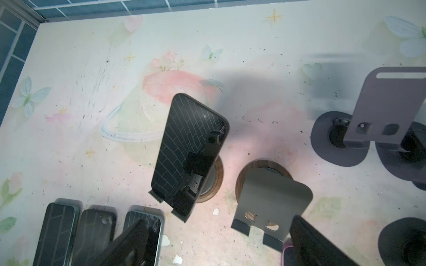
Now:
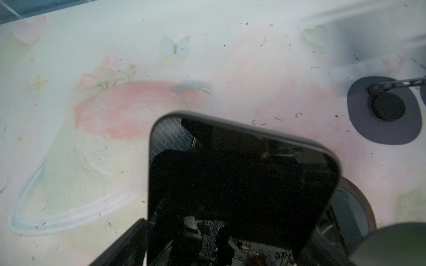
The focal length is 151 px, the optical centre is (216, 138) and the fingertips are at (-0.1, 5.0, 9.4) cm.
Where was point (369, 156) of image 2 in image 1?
[312, 165]
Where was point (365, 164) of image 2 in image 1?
[308, 169]
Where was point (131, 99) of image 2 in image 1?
[175, 81]
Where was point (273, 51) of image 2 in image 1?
[275, 74]
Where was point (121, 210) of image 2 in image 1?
[152, 142]
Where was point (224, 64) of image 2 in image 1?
[238, 74]
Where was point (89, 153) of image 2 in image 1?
[145, 105]
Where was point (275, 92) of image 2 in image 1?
[265, 102]
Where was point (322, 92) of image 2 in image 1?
[298, 112]
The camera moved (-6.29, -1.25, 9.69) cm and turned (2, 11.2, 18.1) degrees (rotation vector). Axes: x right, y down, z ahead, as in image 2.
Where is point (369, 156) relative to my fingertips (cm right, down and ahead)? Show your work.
Same point in image 1: (312, 165)
Lens distortion: small
With the camera's turn undone = (312, 165) rotated by (-2, -11.2, -18.1) degrees = (279, 144)
Shift in x = 279 - 369 = -90 px
Pixels from centre = 279 - 216 = 63 px
Depth = (focal length · move right - pixels from centre · move ahead) / shift = (151 · (-6.29) - 63 · 9.69) / (-90) = (-949.79 - 610.47) / (-90) = -1560.26 / (-90) = 17.3 cm
Right of the camera ≈ 17.6 cm
Down from the camera ≈ 1.9 cm
From the fingertips = (right, down, depth) - fingertips = (17.6, 1.9, 17.3) - (-0.1, 5.0, 9.4) = (17.7, -3.1, 7.9) cm
Between the fingers? no
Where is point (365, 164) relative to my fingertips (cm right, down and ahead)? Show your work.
Same point in image 1: (308, 169)
Lens distortion: small
With the camera's turn undone = (308, 169) rotated by (-2, -11.2, -18.1) degrees = (277, 148)
Shift in x = 277 - 365 = -88 px
Pixels from centre = 277 - 216 = 61 px
Depth = (focal length · move right - pixels from centre · move ahead) / shift = (151 · (-6.29) - 61 · 9.69) / (-88) = (-949.79 - 591.09) / (-88) = -1540.88 / (-88) = 17.5 cm
Right of the camera ≈ 17.4 cm
Down from the camera ≈ 2.7 cm
From the fingertips = (right, down, depth) - fingertips = (17.4, 2.7, 17.5) - (-0.1, 5.0, 9.4) = (17.5, -2.3, 8.1) cm
Between the fingers? no
